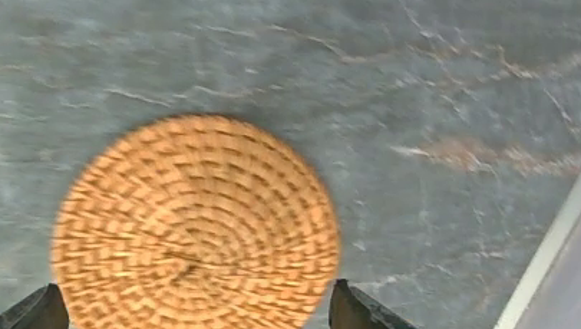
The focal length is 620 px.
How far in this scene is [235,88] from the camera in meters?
0.203

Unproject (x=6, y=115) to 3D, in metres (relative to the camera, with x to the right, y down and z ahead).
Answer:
(-0.090, -0.016, 0.190)

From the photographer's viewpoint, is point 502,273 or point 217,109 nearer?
point 217,109

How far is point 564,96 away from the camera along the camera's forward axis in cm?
22.7

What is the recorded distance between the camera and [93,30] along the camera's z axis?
189 millimetres

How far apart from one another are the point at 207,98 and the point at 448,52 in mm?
80

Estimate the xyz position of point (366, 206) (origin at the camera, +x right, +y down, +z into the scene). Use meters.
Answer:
(0.026, 0.015, 0.224)

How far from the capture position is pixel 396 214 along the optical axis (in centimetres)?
22.7

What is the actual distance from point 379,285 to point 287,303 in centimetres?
3.6

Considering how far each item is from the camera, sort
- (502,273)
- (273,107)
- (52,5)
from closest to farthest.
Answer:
(52,5), (273,107), (502,273)

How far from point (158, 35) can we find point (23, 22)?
0.041 meters

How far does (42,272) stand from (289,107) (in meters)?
0.102

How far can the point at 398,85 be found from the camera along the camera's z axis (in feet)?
0.701

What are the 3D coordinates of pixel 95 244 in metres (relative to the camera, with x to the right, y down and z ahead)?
(-0.066, 0.027, 0.202)

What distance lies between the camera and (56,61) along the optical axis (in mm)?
188

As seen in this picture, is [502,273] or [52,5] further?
[502,273]

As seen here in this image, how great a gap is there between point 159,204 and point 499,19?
0.409 ft

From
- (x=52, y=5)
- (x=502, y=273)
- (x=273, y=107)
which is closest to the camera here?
(x=52, y=5)

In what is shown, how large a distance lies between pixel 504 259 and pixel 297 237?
81mm

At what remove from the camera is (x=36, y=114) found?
0.628 ft

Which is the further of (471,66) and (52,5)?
(471,66)

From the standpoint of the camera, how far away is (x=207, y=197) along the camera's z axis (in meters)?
0.206

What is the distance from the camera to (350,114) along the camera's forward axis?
0.699ft
